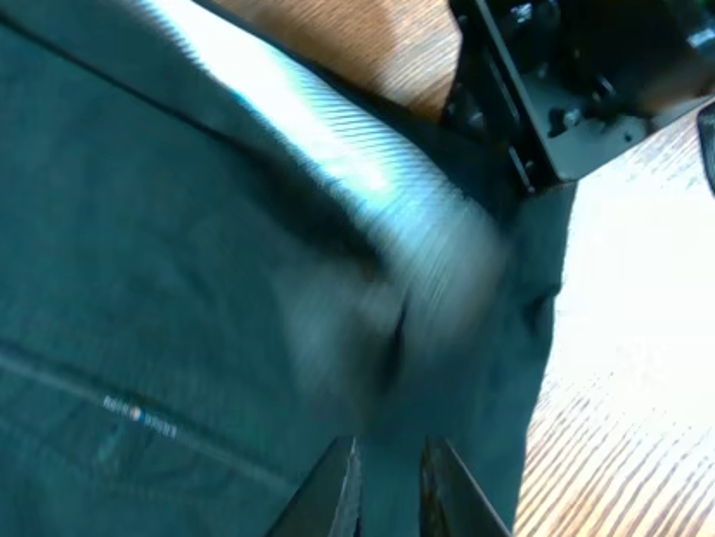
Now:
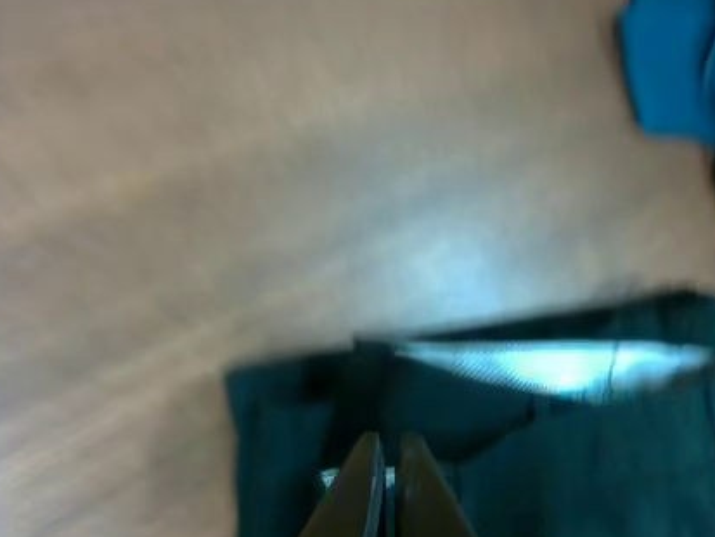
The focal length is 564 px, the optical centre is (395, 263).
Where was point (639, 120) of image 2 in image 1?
out of view
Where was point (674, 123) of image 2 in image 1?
out of view
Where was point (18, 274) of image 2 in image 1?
out of view
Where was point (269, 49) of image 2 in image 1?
out of view
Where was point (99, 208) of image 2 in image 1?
out of view
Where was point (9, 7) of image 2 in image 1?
out of view
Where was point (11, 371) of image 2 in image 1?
out of view
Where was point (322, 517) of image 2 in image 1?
on the gripper
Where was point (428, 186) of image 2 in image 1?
out of view
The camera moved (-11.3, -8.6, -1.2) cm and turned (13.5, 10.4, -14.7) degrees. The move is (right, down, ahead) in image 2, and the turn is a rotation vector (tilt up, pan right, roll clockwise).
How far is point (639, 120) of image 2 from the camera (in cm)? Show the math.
Match in image 1: out of view, so can't triangulate
Estimated depth ≈ 34.4 cm
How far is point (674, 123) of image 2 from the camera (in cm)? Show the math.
Match in image 1: out of view, so can't triangulate
Estimated depth ≈ 35.5 cm
